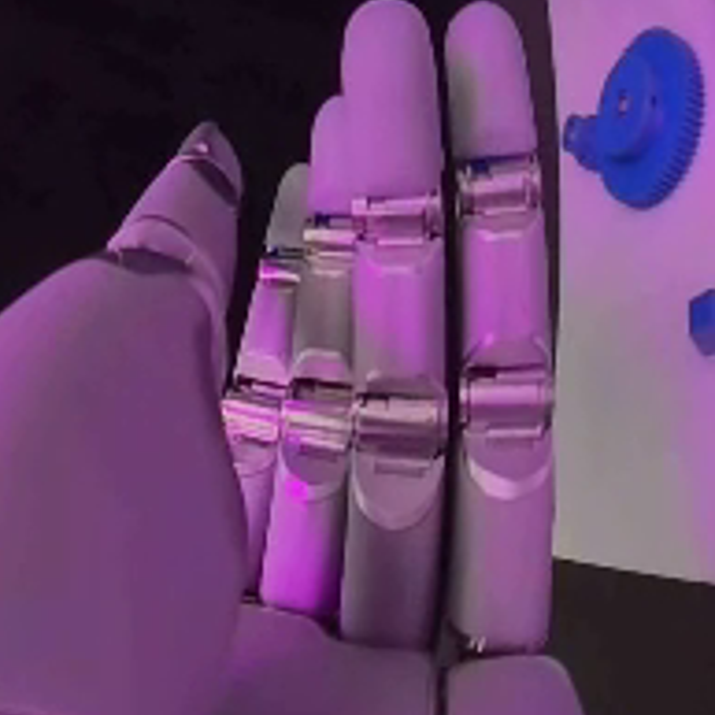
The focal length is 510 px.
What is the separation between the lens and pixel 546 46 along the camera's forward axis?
31.0 centimetres

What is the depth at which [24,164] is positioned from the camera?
1.687 feet

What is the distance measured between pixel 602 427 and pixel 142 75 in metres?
0.615

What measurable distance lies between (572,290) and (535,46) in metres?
0.157

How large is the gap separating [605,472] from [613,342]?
0.045 metres

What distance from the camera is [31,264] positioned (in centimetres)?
49.8

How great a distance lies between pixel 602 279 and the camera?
23.4 cm

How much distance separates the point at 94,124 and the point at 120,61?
0.291 feet

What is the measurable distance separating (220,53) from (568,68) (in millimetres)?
485

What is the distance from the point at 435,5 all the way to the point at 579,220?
0.562 m

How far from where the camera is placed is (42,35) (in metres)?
0.551

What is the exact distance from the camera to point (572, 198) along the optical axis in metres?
0.263

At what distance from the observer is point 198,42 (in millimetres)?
602

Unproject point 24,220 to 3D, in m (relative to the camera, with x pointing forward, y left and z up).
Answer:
(0.503, 0.401, 0.135)

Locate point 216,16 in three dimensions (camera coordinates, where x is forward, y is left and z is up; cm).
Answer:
(61.5, 17.5, 38.3)

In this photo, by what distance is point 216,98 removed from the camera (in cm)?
59.2

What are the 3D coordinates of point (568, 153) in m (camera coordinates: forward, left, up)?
(0.264, -0.120, 0.083)

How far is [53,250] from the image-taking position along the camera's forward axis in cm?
50.7
